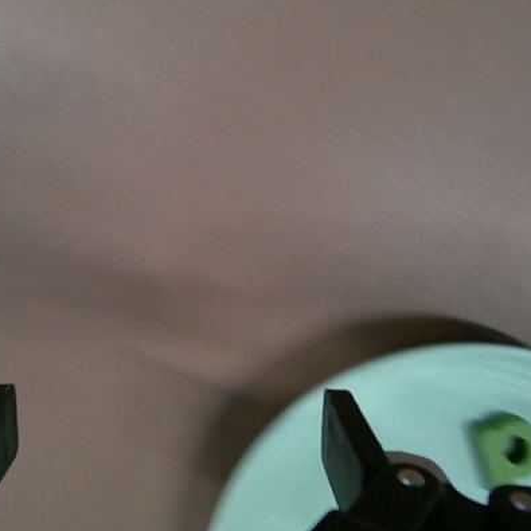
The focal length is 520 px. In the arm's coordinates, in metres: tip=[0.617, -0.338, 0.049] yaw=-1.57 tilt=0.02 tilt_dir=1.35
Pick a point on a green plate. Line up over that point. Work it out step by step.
Green plate: at (421, 398)
Going straight down, the gripper lands at: (181, 355)
Offset right in the picture ~ 0.097 m
Offset up in the picture ~ -0.017 m
Picture right, in the arm's axes = (cos(yaw), sin(yaw)) = (cos(-1.57), sin(-1.57)) = (0.001, -1.000)
Picture up, in the arm's axes = (-sin(yaw), cos(yaw)) = (1.000, 0.001)
Move = offset right * picture right + offset up * picture up = 0.097 * (0.001, -1.000) + (-0.017) * (1.000, 0.001) = (-0.017, -0.097) m
Goal = tip + move = (0.617, -0.338) + (-0.017, -0.097) = (0.600, -0.435) m
Distance to move = sqrt((-0.017)**2 + (-0.097)**2) = 0.098 m
Lined up before the move (within 0.02 m)? 0.098 >= 0.02, so no
